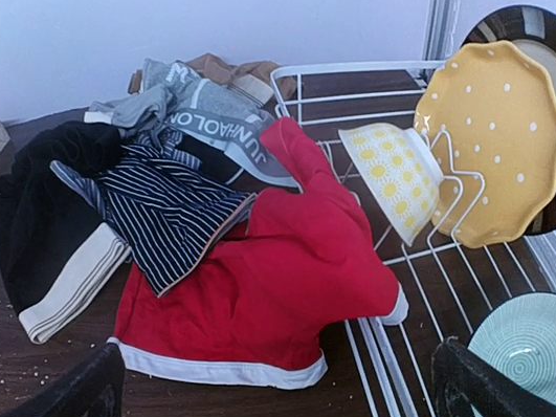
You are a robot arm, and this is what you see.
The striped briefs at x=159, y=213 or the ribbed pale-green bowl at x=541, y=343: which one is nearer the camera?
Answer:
the ribbed pale-green bowl
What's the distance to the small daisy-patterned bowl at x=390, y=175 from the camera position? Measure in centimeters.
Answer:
~25 centimeters
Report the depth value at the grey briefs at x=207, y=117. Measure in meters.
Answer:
~0.43 meters
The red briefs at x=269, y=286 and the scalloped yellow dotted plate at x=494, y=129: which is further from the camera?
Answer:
the scalloped yellow dotted plate
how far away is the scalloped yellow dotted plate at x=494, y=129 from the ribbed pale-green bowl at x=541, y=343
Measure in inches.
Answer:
~8 inches
